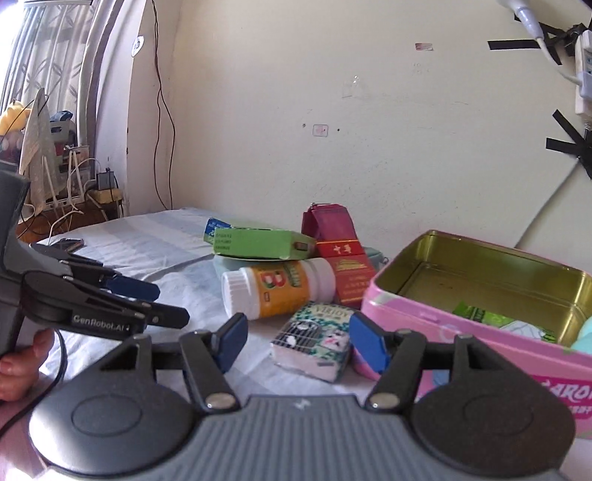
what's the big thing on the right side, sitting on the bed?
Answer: an open pink tin
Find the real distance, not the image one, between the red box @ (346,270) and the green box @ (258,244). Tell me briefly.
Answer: Roughly 103mm in a straight line.
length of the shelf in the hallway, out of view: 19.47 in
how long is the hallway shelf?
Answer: 19.47 in
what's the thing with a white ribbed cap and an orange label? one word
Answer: bottle
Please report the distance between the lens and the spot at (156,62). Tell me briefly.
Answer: Around 677mm.
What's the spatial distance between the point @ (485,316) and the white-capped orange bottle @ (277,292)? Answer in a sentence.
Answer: I'd say 214mm.
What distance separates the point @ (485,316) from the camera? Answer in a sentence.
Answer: That's 227mm.
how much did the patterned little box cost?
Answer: Can't tell, the photo doesn't show what it cost.
